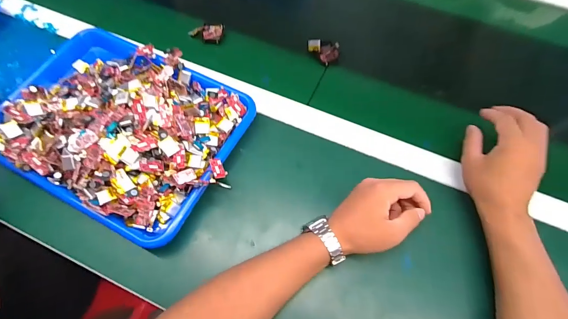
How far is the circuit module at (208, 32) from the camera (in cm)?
53.3
